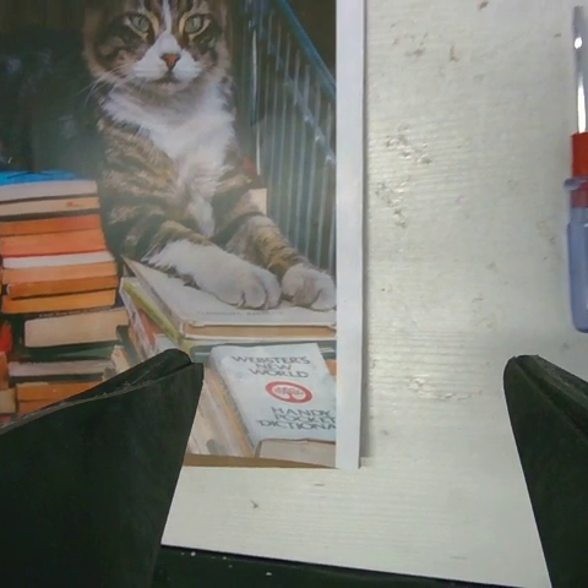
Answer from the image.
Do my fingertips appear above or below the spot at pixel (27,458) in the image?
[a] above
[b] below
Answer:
a
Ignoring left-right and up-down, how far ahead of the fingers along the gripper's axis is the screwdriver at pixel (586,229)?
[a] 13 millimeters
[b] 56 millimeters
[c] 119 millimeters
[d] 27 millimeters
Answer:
c
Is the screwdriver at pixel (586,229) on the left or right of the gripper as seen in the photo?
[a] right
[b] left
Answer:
a
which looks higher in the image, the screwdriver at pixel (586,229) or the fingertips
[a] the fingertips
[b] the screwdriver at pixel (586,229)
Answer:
b
